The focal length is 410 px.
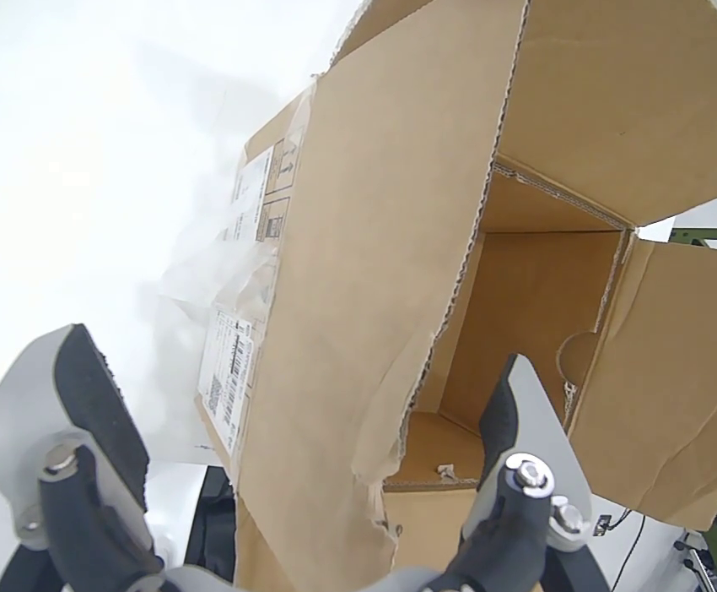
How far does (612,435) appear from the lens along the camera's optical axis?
1.204 feet

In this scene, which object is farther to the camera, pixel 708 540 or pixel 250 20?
pixel 708 540

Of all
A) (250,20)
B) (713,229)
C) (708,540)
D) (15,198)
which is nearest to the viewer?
(15,198)

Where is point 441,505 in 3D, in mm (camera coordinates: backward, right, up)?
(-298, 64, -157)

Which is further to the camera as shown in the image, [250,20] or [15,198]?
[250,20]

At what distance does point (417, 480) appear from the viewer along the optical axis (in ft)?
0.969

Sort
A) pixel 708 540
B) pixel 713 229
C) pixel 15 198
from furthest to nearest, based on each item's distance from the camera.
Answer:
pixel 713 229
pixel 708 540
pixel 15 198

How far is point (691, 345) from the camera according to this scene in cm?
34.1

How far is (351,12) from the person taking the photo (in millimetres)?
401

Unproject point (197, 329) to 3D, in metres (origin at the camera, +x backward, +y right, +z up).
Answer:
(-0.349, -0.144, -0.030)

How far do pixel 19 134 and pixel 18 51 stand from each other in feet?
0.191

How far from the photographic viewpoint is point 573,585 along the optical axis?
0.250 ft

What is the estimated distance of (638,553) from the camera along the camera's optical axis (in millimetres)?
2317

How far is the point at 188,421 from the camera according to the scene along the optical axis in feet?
1.149

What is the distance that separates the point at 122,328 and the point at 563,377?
0.402 metres

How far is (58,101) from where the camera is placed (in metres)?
0.280

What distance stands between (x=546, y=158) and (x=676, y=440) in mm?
253

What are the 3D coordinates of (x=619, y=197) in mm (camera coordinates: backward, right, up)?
(-324, 192, 72)

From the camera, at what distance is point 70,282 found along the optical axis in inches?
11.51

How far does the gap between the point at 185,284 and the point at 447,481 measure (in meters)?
0.270

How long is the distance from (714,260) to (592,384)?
0.134 m

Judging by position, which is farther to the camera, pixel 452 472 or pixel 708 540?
pixel 708 540

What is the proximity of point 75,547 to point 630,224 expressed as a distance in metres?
0.433
